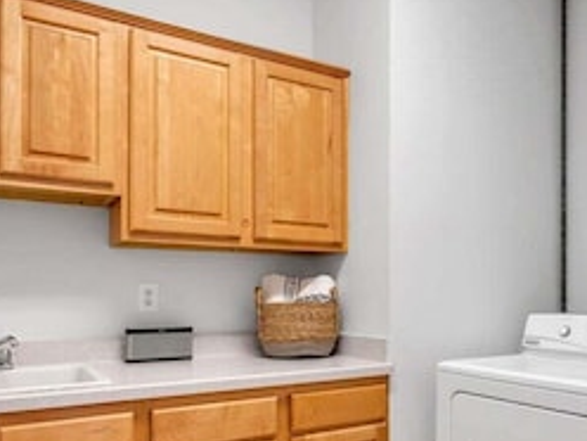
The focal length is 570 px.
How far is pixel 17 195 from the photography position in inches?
81.2

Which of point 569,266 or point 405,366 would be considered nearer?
point 405,366

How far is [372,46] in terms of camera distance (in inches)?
93.2

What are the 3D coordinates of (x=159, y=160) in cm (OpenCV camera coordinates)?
(-45, -19, 209)

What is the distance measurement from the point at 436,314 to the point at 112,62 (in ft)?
4.84

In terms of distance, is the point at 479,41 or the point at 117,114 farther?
the point at 479,41

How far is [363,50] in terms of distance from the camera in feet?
7.94

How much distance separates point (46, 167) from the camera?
191 cm

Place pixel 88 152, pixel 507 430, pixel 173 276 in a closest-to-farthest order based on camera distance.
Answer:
pixel 507 430 < pixel 88 152 < pixel 173 276

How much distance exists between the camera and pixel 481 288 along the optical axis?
2.34m

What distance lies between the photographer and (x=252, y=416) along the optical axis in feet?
5.81

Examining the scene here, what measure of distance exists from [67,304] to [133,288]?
0.25 meters

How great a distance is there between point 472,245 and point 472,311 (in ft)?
0.92

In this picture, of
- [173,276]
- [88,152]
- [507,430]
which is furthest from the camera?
[173,276]

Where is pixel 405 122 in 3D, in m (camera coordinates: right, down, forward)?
(0.45, -0.36, 2.24)

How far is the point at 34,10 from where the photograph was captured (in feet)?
6.43

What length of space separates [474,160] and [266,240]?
37.4 inches

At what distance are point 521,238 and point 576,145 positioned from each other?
1.84 feet

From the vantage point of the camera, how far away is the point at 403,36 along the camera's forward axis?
2287mm

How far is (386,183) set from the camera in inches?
86.3

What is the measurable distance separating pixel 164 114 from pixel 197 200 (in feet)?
1.02

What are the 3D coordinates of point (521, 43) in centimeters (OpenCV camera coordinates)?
(106, -79, 264)

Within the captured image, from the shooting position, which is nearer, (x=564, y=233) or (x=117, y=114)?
(x=117, y=114)
